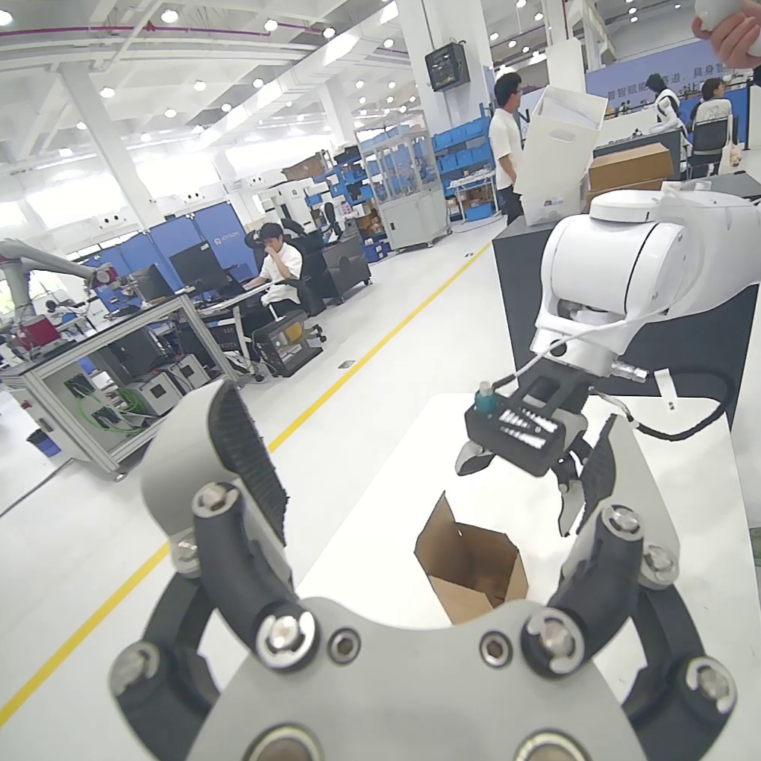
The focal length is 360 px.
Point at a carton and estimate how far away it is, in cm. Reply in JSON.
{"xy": [475, 571], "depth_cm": 48.9}
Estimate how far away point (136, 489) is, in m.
2.305
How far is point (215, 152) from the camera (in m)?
6.064
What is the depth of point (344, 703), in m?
0.051
